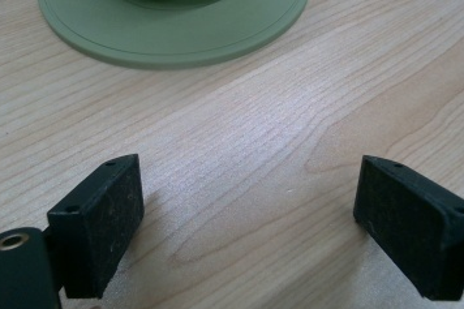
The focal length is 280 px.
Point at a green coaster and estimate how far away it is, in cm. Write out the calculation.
Location: (172, 39)
Edges: (56, 34), (280, 34)
Size in pixels = 280 - 56 = 224 px
Real size ≈ 11.5 cm
Depth = focal length · real size / size in pixels = 280 · 11.5 / 224 = 14.4 cm
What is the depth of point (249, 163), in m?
0.111
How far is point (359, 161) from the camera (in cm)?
11.2
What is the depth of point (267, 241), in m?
0.097
